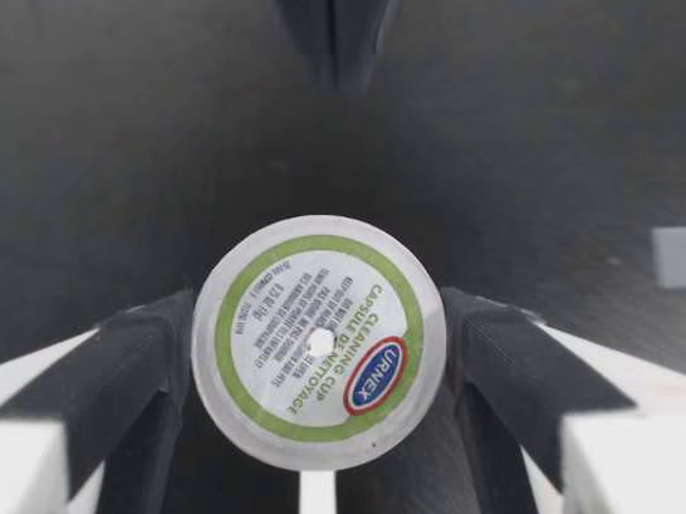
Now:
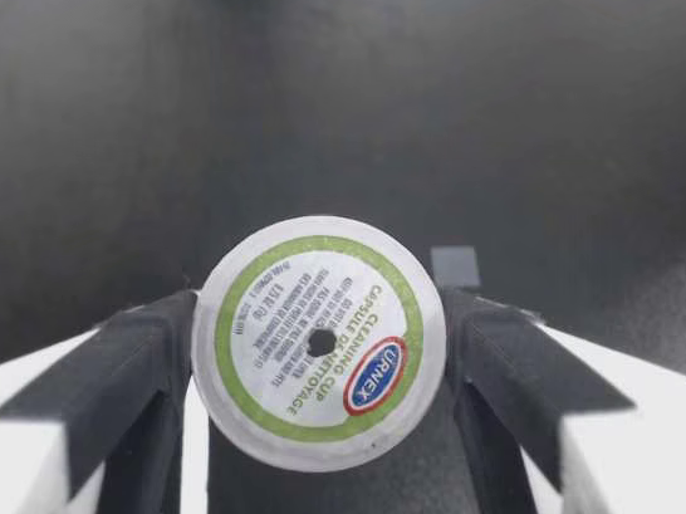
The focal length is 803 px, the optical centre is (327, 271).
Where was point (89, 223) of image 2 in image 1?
[156, 195]
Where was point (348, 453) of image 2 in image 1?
moved
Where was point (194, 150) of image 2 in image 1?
[300, 82]
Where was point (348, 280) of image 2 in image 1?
moved
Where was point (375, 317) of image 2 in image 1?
moved
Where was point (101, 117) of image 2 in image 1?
[166, 33]
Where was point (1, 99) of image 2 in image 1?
[26, 9]
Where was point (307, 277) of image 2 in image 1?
moved
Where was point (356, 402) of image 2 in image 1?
moved
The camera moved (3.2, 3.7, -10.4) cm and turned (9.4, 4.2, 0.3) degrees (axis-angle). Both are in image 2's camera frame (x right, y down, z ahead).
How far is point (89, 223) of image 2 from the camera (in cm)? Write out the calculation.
Match in image 1: (156, 195)
Lens distortion: small
With the camera's turn undone = (156, 195) rotated by (-9.4, -4.2, -0.3) degrees = (94, 328)
Shift in y = 328 - 223 = 105 px
Pixels from centre = 328 - 271 = 57 px
Depth = (focal length × move down - pixels from centre × move ahead) / shift = (803 × 3.7 - 57 × (-10.4)) / 105 = (2971.1 - (-592.8)) / 105 = 3563.9 / 105 = 33.9 cm
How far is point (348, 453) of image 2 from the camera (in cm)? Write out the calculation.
Match in image 1: it moved, so can't triangulate
Estimated depth ≈ 12.0 cm
